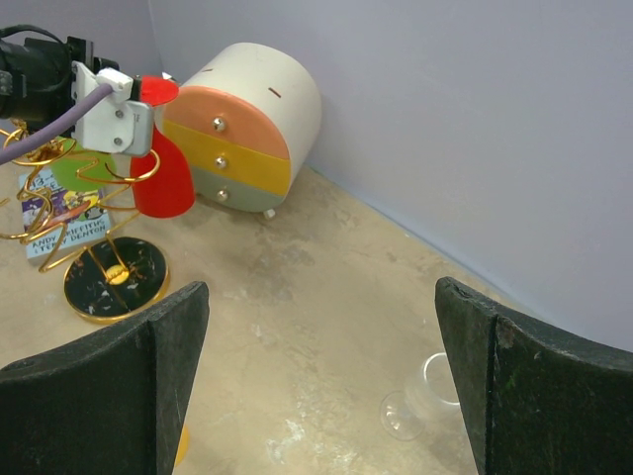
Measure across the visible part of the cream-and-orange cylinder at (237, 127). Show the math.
Physical span ~ 28.3 cm
Edge pixels: (202, 194), (278, 51)
Apparent span = sqrt((278 - 202)**2 + (194 - 51)**2) = 162 px
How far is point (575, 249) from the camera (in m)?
0.615
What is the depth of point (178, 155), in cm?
51.8
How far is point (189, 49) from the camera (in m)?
0.887
